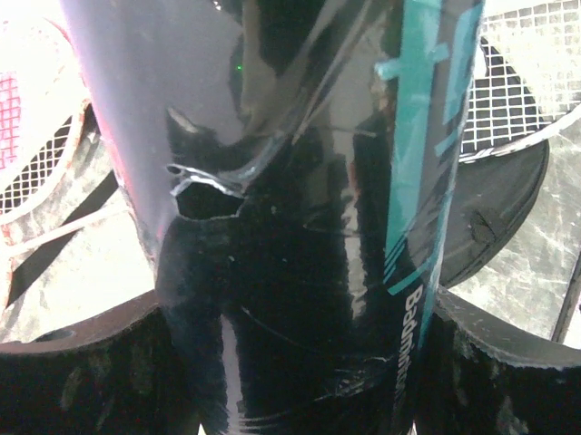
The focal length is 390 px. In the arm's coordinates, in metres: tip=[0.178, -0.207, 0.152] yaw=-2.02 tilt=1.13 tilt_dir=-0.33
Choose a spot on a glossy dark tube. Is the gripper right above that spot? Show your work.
Glossy dark tube: at (279, 104)
Going straight down, the gripper lands at: (311, 265)
Offset right in the picture ~ 0.024 m (measured in the arm's xy plane; from this camera angle, the point appears left of the landing spot)
Offset up in the picture ~ 0.010 m
Picture right, in the arm's axes = (cos(yaw), sin(yaw)) = (cos(-2.02), sin(-2.02)) = (-0.434, -0.901)
Picture up, in the arm's axes = (-sin(yaw), cos(yaw)) = (0.901, -0.434)
Move = offset right * picture right + offset up * picture up = 0.024 * (-0.434, -0.901) + 0.010 * (0.901, -0.434) = (-0.001, -0.026) m
Goal = tip + move = (0.178, -0.207) + (-0.001, -0.026) = (0.177, -0.233) m
Distance to move = sqrt((-0.001)**2 + (-0.026)**2) = 0.026 m
Lined up (within 0.02 m)? 0.026 >= 0.02, so no
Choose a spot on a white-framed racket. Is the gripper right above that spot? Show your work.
White-framed racket: at (562, 43)
Going straight down, the gripper lands at: (311, 265)
Offset right in the picture ~ 0.144 m
Offset up in the picture ~ 0.167 m
Picture right, in the arm's axes = (cos(yaw), sin(yaw)) = (cos(-2.02), sin(-2.02)) = (-0.434, -0.901)
Picture up, in the arm's axes = (-sin(yaw), cos(yaw)) = (0.901, -0.434)
Move = offset right * picture right + offset up * picture up = 0.144 * (-0.434, -0.901) + 0.167 * (0.901, -0.434) = (0.088, -0.202) m
Goal = tip + move = (0.178, -0.207) + (0.088, -0.202) = (0.266, -0.409) m
Distance to move = sqrt(0.088**2 + (-0.202)**2) = 0.220 m
Lined up (within 0.02 m)? 0.220 >= 0.02, so no
